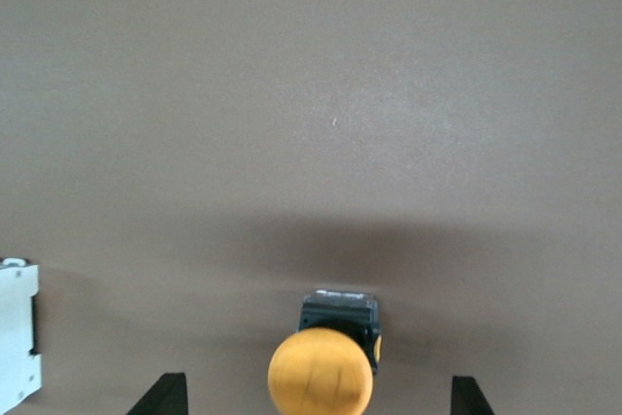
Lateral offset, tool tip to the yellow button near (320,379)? Left: 0.1 cm.
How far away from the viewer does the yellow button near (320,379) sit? 16.5 cm.
